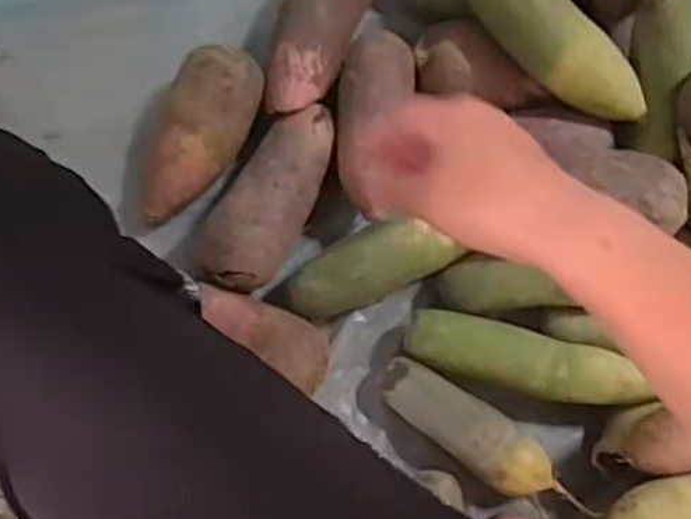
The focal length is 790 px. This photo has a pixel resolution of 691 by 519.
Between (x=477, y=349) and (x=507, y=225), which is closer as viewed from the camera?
(x=507, y=225)

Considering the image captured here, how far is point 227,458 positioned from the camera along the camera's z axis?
353 mm

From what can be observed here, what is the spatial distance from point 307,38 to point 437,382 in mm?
310

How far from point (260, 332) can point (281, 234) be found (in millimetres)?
83

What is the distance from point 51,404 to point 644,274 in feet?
0.819

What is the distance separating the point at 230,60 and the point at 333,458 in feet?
1.302

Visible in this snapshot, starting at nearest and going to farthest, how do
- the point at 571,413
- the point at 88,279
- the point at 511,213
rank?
the point at 88,279, the point at 511,213, the point at 571,413

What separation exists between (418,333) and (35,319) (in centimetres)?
40.4

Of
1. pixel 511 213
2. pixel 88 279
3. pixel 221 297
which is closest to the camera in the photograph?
pixel 88 279

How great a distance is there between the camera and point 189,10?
73.4cm

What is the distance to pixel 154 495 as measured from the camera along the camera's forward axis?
339 mm

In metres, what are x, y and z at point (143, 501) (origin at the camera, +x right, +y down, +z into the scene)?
(-0.090, 0.107, 0.336)

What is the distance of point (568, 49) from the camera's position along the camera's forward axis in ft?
2.244

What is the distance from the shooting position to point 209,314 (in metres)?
0.644

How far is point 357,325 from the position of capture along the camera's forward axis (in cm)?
71.6

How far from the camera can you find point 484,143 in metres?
0.390

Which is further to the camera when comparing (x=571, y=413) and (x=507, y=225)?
(x=571, y=413)

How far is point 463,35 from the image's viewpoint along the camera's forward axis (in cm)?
72.4

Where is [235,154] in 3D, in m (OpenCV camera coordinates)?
(-0.094, -0.088, 0.678)

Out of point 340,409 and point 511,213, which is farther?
point 340,409

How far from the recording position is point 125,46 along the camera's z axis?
0.720 meters

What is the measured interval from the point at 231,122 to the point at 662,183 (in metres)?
0.344

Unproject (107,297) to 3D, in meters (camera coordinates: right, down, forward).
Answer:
(-0.104, 0.016, 0.338)
